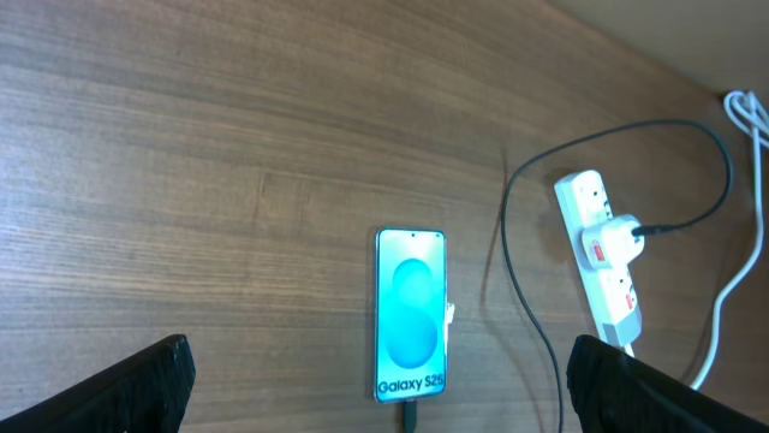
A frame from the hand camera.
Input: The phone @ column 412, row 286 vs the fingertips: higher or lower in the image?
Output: Higher
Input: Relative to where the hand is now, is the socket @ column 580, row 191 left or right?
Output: Right
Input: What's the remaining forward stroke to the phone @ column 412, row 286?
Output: 8 in
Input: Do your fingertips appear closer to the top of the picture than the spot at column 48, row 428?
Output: Yes
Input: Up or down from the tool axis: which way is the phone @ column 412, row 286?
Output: Down
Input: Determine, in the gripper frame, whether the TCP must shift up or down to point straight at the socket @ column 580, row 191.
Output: Down
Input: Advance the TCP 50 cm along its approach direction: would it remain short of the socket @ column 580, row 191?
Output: No
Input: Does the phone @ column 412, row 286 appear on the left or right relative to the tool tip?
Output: Right
